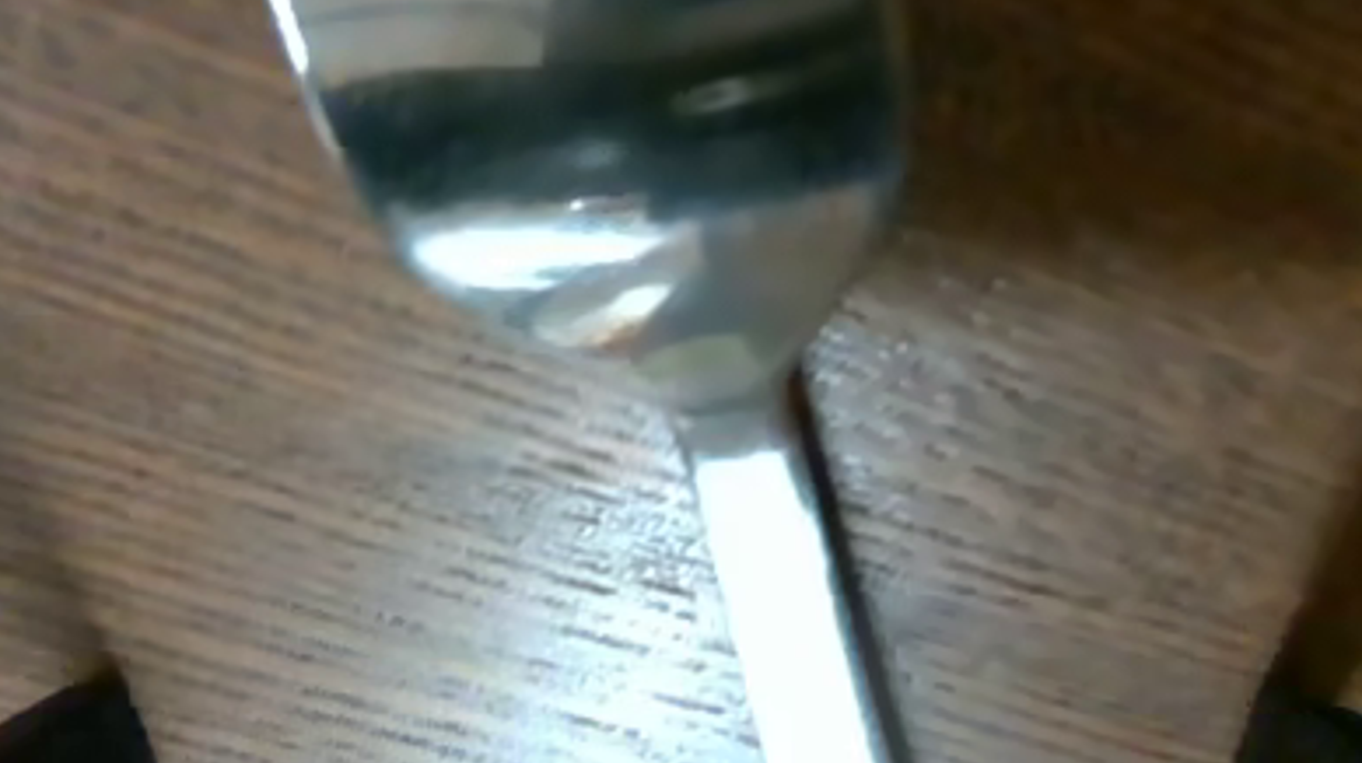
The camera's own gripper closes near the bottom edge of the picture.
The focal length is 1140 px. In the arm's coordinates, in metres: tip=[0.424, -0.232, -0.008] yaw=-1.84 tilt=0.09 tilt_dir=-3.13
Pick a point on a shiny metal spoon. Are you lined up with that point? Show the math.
Shiny metal spoon: pixel (586, 15)
Going straight down, the gripper lands at: (677, 730)
Gap right in the picture ≈ -0.005 m
Gap up in the picture ≈ 0.062 m
Picture right, in the arm's axes = (cos(yaw), sin(yaw)) = (cos(-1.84), sin(-1.84)) = (-0.266, -0.964)
Picture up, in the arm's axes = (-sin(yaw), cos(yaw)) = (0.964, -0.266)
Move = gap right · picture right + gap up · picture up = -0.005 · (-0.266, -0.964) + 0.062 · (0.964, -0.266) = (0.061, -0.012) m
Goal = tip + move = (0.424, -0.232) + (0.061, -0.012) = (0.485, -0.244) m
Length of the move = √(0.061² + (-0.012)²) = 0.062 m
Lined up (within 0.02 m)? 0.062 ≥ 0.02, so no
